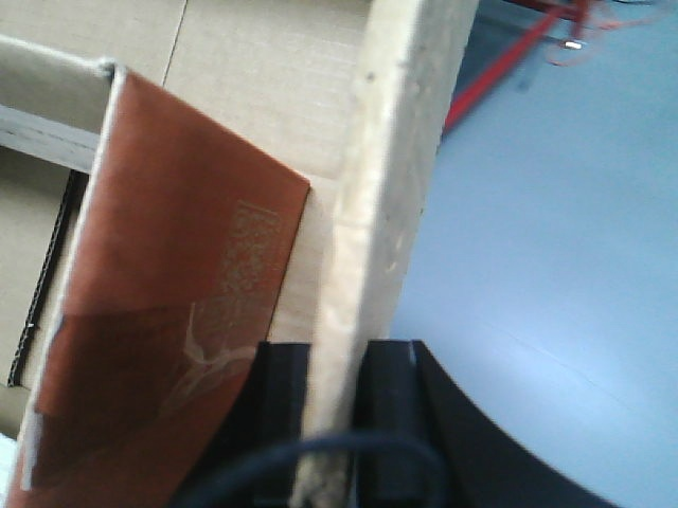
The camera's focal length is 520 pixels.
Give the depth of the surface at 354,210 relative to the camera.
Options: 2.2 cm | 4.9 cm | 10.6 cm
10.6 cm
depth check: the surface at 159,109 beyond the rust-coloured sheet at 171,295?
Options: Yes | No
No
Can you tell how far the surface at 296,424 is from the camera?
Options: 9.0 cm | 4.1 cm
9.0 cm
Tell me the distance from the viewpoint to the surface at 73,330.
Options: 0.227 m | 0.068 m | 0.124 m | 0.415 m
0.124 m
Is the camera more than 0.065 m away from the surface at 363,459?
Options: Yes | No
Yes
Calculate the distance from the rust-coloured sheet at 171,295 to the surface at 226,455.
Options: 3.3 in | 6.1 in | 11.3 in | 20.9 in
3.3 in
